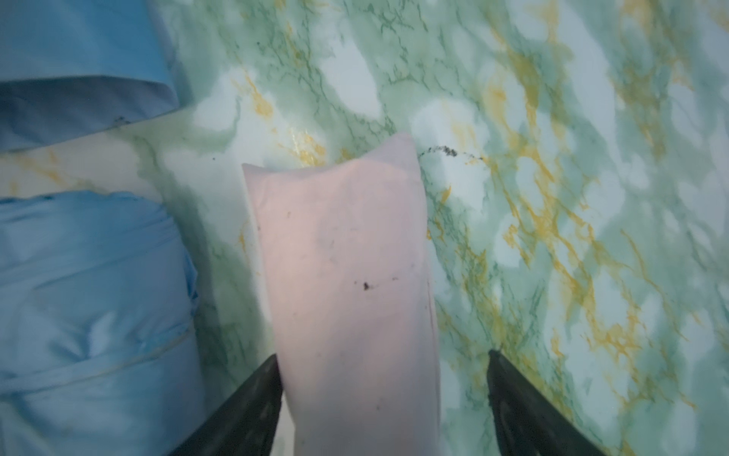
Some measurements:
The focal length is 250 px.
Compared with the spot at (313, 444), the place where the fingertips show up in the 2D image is higher.
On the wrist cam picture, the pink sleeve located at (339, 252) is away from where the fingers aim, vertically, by 1.7 inches up.
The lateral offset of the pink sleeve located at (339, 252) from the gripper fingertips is 0.5 inches left.
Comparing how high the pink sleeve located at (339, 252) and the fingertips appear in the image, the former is higher.
